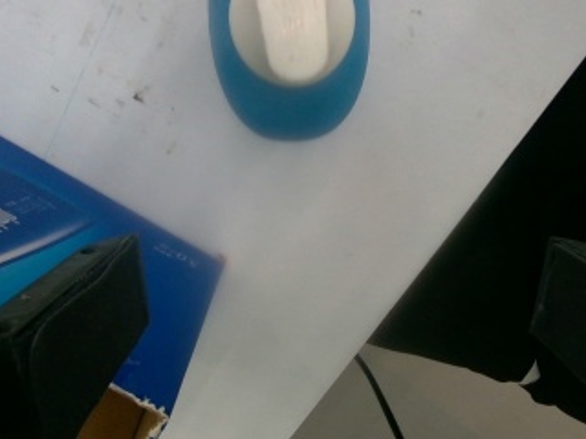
Verify: the box located at [21, 227] has smaller depth from the camera than the surface at [119, 72].
Answer:
Yes
Does the surface at [440, 21] appear closer to the camera than the surface at [268, 359] in this picture?
Answer:
Yes
Which has the larger distance to the camera, the surface at [456, 322] or the surface at [405, 408]?
Answer:
The surface at [405, 408]
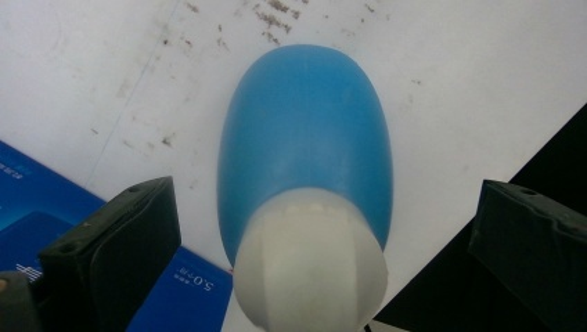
Verify: the surface at [530, 144] has smaller depth from the camera than the surface at [445, 313].
Answer:
Yes
Does the surface at [435, 303] appear closer to the camera than the surface at [143, 65] in this picture?
Answer:
No
Which has the larger distance to the camera, the surface at [78, 213] or the surface at [406, 281]?
Answer:
The surface at [406, 281]
